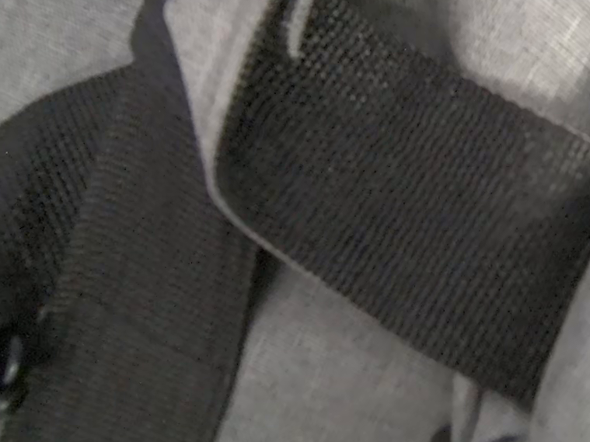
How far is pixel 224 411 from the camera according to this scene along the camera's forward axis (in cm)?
11.8

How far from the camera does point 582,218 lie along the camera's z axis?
0.070 m

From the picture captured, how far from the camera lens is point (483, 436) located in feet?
0.270

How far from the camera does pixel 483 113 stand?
7.3cm

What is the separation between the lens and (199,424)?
11.7cm

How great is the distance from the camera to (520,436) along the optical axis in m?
0.070

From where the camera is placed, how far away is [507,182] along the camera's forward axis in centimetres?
7.3

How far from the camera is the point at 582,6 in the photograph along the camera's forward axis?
0.071m
